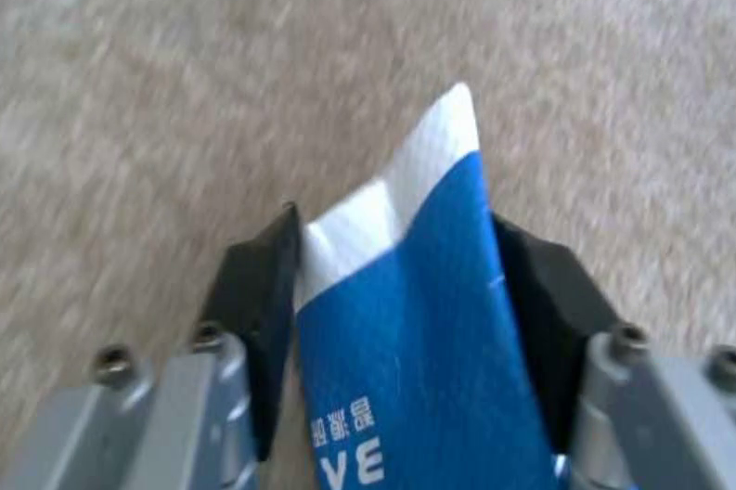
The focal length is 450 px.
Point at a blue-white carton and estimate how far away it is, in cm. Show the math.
Pixel: (423, 377)
Endpoints: (299, 360), (511, 311)
Size in pixels = sqrt((511 - 299)**2 + (360 - 311)**2) = 218 px
Physical size ~ 5.5 cm
Distance from the camera = focal length * physical size / size in pixels = 450 * 5.5 / 218 = 11.4 cm
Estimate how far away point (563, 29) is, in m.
0.209
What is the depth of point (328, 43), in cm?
17.3
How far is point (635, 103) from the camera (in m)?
0.203
